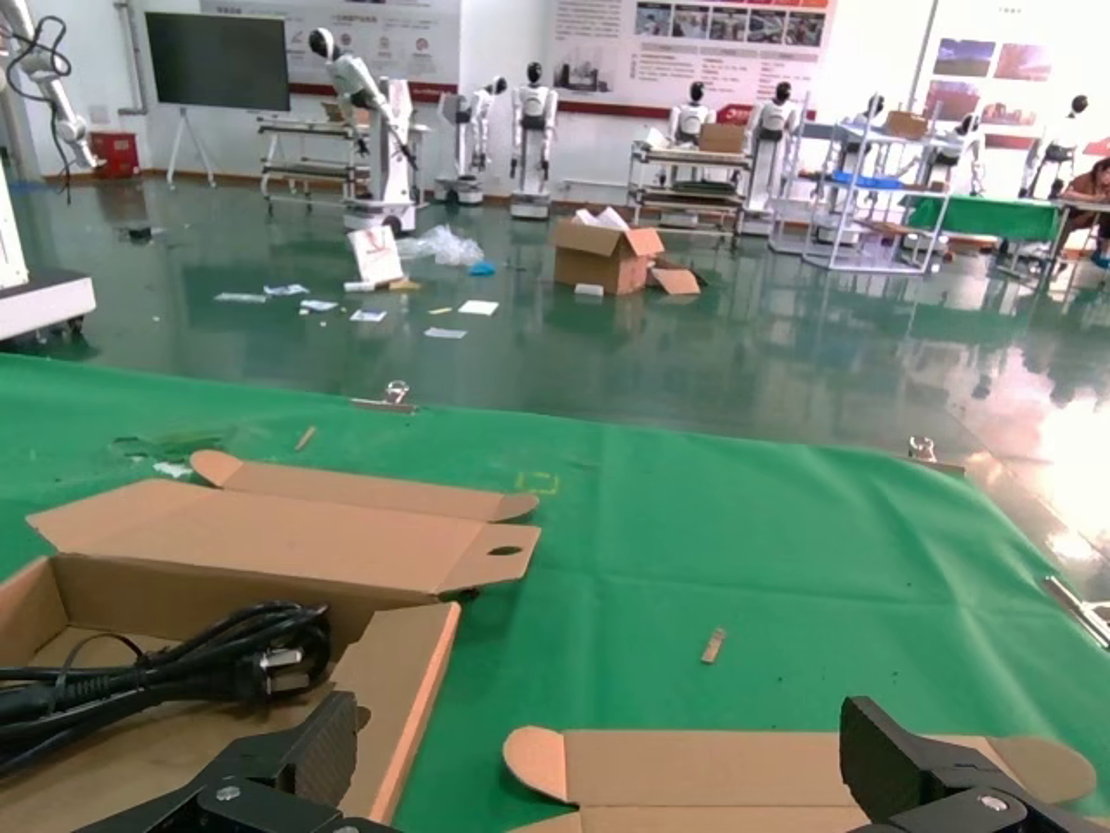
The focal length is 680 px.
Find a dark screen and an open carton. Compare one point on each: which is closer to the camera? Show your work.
Dark screen: at (217, 59), depth ≈ 470.4 cm
Open carton: at (606, 259), depth ≈ 372.0 cm
Comparison: 372.0 < 470.4
Closer to the camera: open carton
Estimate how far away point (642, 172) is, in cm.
486.6
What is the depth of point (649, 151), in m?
4.64
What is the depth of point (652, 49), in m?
4.71
